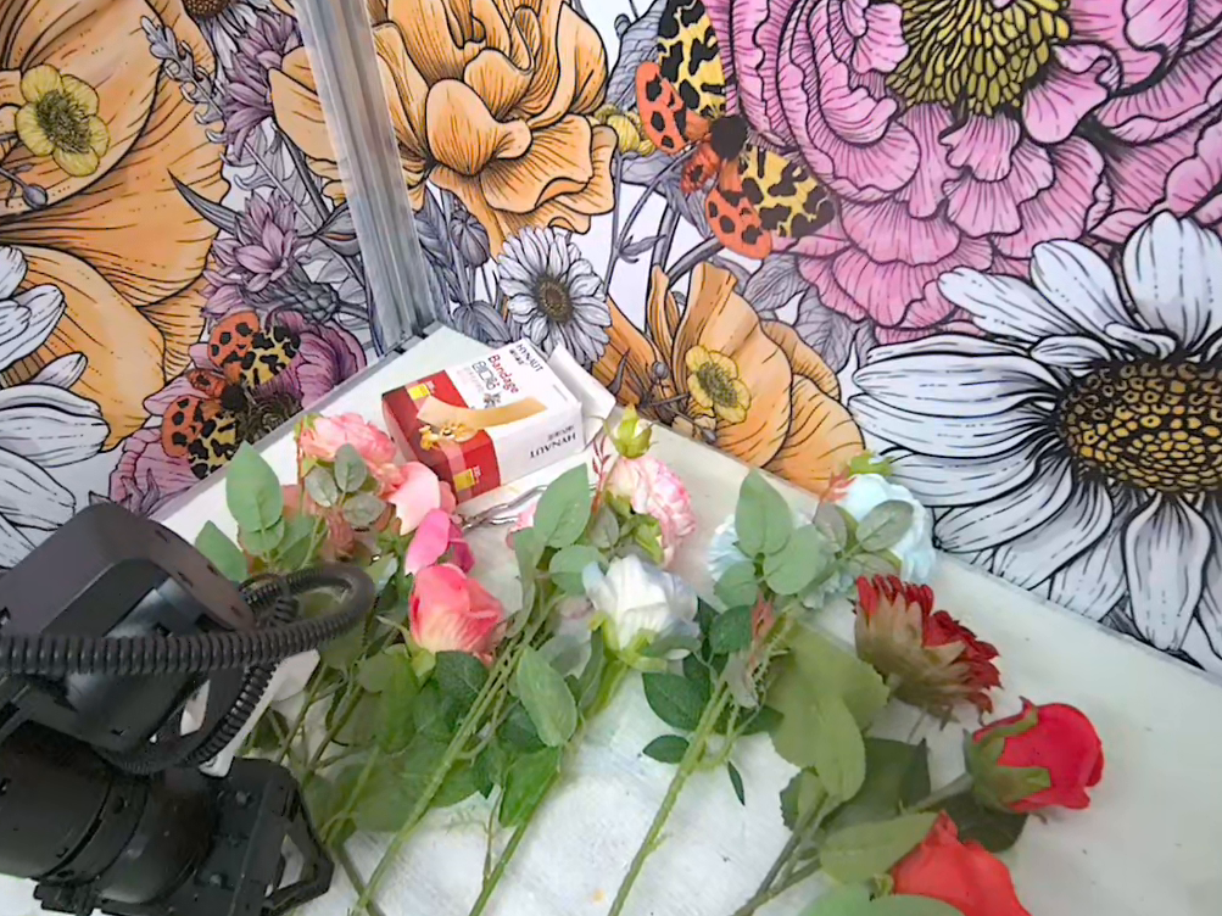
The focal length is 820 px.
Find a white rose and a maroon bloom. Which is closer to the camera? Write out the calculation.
White rose: at (635, 595), depth ≈ 47.8 cm
Maroon bloom: at (926, 649), depth ≈ 43.3 cm
Comparison: 43.3 < 47.8
Answer: maroon bloom
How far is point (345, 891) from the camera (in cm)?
43.0
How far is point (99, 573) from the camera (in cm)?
25.6
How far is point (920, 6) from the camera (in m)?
0.40
